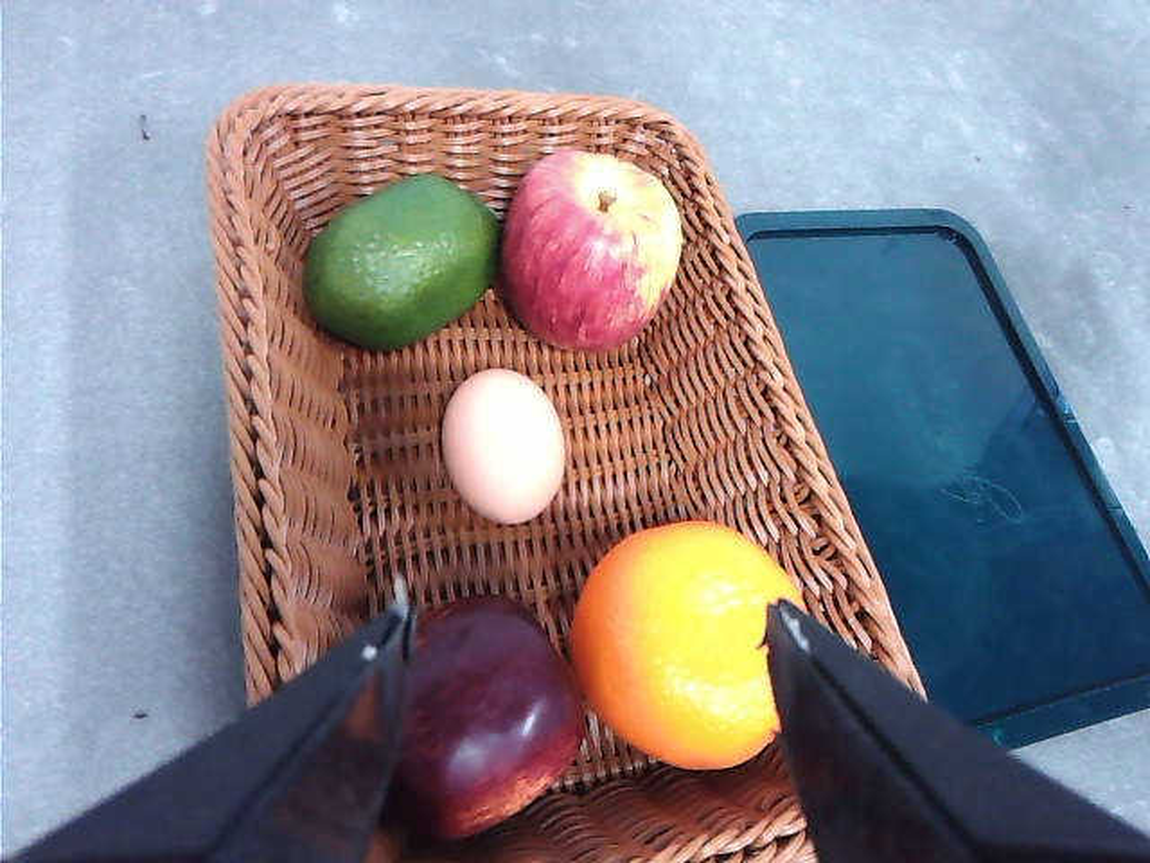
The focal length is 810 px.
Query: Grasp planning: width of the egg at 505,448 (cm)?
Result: 4.3 cm.
